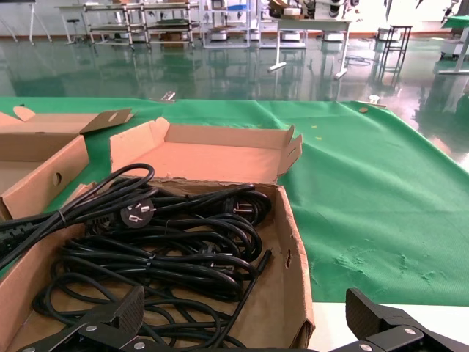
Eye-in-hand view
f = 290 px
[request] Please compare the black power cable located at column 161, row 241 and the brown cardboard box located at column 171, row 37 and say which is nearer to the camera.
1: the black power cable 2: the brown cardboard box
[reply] 1
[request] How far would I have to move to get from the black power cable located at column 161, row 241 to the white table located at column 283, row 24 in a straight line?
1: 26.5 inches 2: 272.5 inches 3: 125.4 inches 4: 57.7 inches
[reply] 3
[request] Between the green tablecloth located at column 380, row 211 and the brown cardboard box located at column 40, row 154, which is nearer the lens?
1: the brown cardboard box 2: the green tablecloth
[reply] 2
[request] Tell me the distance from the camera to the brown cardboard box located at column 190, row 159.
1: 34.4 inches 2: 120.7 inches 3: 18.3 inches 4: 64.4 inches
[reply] 3
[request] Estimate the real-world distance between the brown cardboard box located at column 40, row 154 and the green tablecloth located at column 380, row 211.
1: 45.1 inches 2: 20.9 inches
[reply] 2
